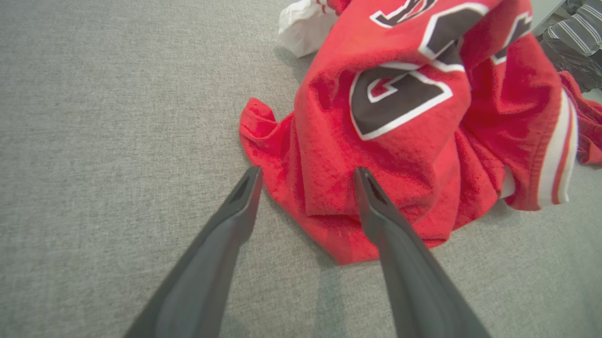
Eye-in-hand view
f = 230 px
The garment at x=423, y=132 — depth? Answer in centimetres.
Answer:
It's about 9.0 centimetres away.
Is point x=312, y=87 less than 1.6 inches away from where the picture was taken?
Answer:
No
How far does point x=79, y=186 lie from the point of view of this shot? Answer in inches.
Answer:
Estimated at 4.3 inches.
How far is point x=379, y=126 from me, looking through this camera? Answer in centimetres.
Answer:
9.1 centimetres, roughly.
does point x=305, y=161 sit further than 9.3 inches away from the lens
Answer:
No
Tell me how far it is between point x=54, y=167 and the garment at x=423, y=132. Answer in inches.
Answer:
Close to 6.8 inches.
